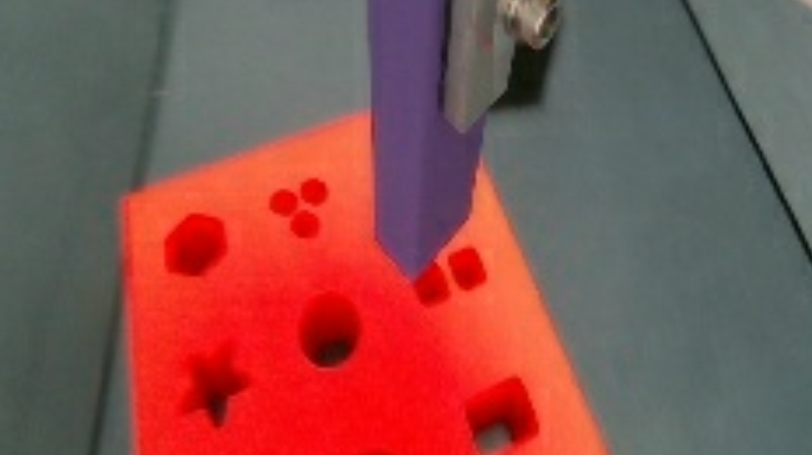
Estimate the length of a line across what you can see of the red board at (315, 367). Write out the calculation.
Physical span ~ 23.7 cm
Edge pixels: (135, 377), (565, 354)
Span in pixels = sqrt((565 - 135)**2 + (377 - 354)**2) = 431 px
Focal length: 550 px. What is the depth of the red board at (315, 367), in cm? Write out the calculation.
Depth = focal length * physical span / span in pixels = 550 * 23.7 / 431 = 30.2 cm
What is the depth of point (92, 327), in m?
0.345
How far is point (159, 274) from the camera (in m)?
0.325
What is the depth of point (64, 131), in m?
0.377
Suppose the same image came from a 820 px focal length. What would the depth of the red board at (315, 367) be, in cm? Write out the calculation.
Depth = focal length * physical span / span in pixels = 820 * 23.7 / 431 = 45.1 cm
